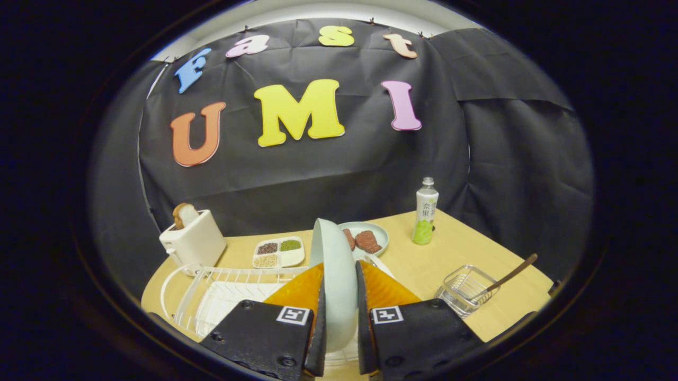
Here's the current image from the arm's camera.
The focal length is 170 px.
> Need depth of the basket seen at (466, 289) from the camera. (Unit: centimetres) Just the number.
22.6
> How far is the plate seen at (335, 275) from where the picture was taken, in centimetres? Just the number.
10.7
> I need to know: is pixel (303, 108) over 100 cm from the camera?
No.
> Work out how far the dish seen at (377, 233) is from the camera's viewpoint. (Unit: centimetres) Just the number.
54.9
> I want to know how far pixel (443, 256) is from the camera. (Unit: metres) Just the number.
0.383
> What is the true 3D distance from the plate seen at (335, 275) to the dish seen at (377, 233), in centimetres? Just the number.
46.5
